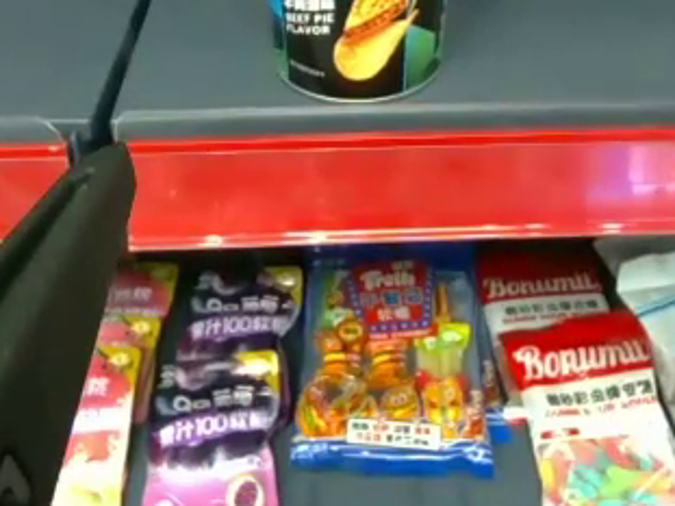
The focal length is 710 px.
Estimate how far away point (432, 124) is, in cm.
23.7
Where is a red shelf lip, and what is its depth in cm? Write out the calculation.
Location: (376, 187)
Opposite edges: (591, 130), (594, 232)
Apparent size = √((594 − 591)² + (232 − 130)²) = 102 px
Physical size ≈ 3.6 cm
Distance = focal length × physical size / apparent size = 710 × 3.6 / 102 = 25.1 cm
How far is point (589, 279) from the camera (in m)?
0.646
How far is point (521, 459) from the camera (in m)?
0.575
